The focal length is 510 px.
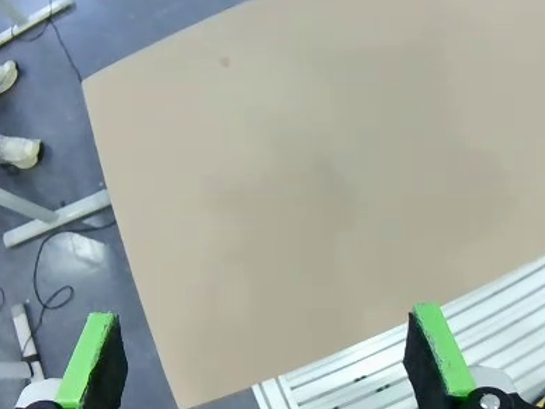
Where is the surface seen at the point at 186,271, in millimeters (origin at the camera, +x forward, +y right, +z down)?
(750, -129, 101)

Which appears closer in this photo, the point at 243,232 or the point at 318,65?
the point at 243,232

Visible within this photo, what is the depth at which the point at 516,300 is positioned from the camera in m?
0.780

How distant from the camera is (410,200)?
0.719 m

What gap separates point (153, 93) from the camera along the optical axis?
0.840 metres

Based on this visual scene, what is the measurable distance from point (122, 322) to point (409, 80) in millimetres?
1314

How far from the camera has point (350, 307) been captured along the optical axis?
69.5 centimetres

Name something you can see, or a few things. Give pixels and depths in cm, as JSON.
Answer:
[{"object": "beige table", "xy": [379, 159], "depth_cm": 74.2}]

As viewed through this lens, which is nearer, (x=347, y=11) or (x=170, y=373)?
(x=170, y=373)

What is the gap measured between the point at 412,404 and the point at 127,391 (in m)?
1.161

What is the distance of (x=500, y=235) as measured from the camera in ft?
2.237

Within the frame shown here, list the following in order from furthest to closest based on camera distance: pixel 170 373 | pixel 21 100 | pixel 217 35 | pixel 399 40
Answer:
pixel 21 100, pixel 217 35, pixel 399 40, pixel 170 373

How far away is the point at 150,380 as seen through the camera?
1.620 m

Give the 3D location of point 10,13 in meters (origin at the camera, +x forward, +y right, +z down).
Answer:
(1.950, -1.167, -0.840)

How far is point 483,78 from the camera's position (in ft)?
2.441

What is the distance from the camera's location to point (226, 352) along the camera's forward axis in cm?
70.9

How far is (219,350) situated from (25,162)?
148.5 cm

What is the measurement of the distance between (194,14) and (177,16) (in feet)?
0.238
